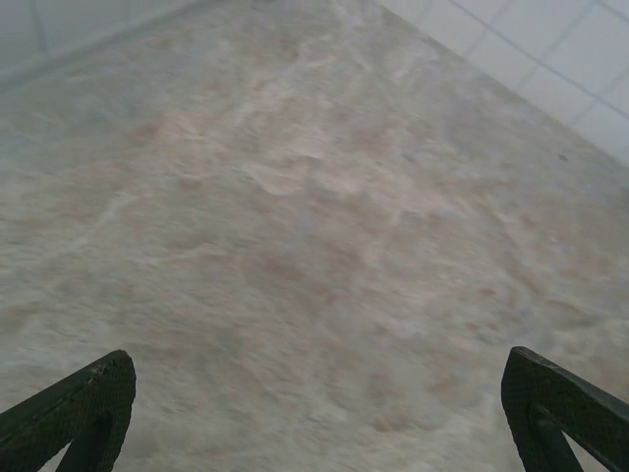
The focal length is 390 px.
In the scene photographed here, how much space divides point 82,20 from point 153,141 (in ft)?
0.515

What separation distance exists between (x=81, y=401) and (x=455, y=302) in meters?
0.223

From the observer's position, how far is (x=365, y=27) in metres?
0.413

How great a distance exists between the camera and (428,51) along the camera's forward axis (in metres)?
0.433

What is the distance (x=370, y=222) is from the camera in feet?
0.857

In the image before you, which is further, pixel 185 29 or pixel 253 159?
pixel 185 29

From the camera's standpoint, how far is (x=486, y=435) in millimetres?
207

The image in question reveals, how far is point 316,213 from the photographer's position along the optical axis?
249 millimetres

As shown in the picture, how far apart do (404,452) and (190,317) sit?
0.124m

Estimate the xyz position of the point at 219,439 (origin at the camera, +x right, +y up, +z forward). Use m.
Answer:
(-0.040, -0.086, 0.164)

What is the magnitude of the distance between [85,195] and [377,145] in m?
0.210

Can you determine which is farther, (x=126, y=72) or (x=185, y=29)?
(x=185, y=29)

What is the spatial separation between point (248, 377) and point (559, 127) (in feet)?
1.489

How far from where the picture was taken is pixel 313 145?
0.283 meters

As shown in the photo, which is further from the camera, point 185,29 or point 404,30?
point 404,30

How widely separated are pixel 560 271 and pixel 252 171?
0.251 m

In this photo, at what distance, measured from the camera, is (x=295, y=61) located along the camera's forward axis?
334 mm

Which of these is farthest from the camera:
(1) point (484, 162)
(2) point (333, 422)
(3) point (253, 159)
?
(1) point (484, 162)

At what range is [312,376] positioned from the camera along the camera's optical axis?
0.192 meters

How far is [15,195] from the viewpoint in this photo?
18.9 cm

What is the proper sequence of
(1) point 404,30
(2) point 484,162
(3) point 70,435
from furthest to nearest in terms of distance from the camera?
(1) point 404,30 > (2) point 484,162 > (3) point 70,435

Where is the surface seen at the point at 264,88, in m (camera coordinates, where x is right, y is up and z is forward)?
(-0.038, 0.116, 0.299)

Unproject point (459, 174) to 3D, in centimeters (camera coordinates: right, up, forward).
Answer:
(12.4, 5.4, 32.6)
